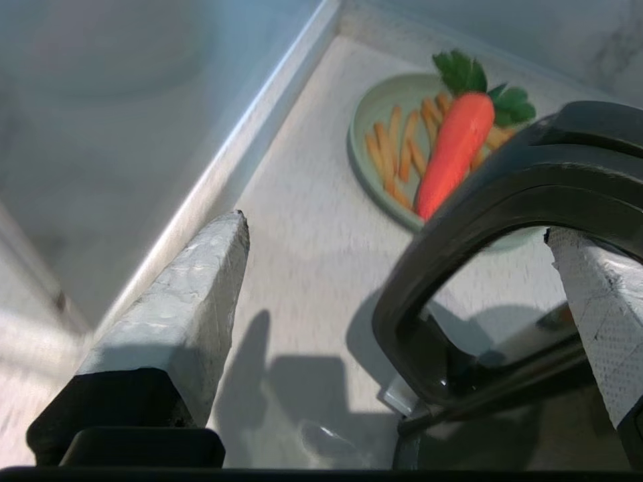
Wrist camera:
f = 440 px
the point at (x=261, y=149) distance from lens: 35.3 centimeters
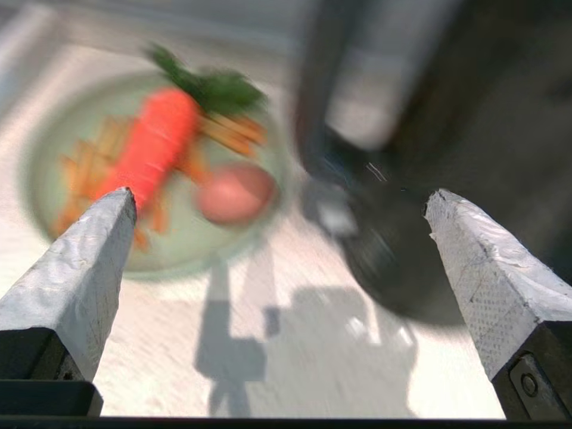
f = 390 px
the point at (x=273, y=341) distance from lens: 25.0 centimeters
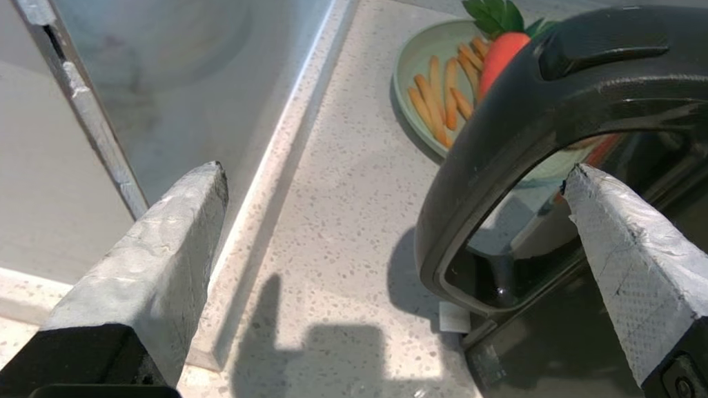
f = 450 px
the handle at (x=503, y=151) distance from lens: 12.9 centimeters
